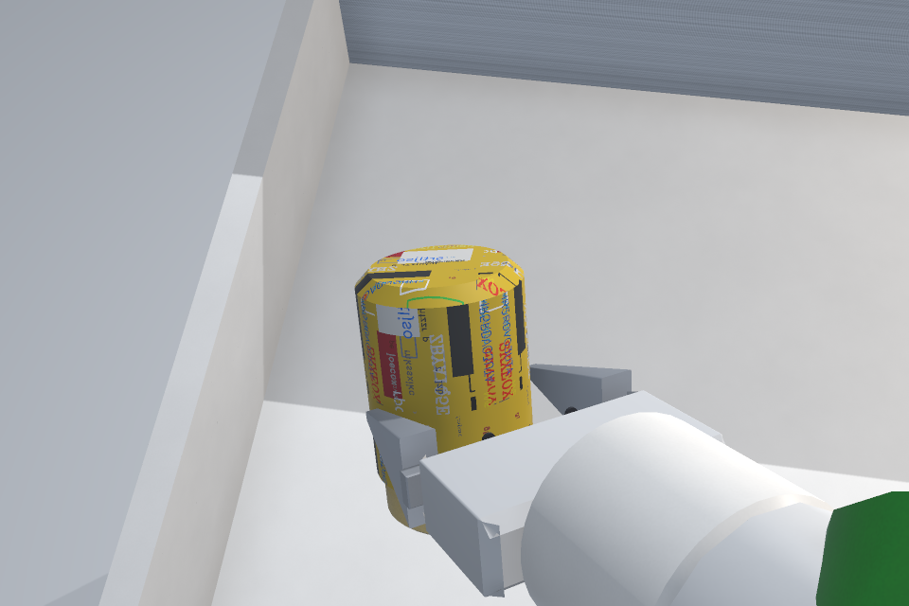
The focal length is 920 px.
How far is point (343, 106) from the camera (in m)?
0.776
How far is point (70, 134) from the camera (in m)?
1.962
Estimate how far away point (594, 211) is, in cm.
72.2
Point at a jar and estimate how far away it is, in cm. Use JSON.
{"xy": [446, 345], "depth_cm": 34.7}
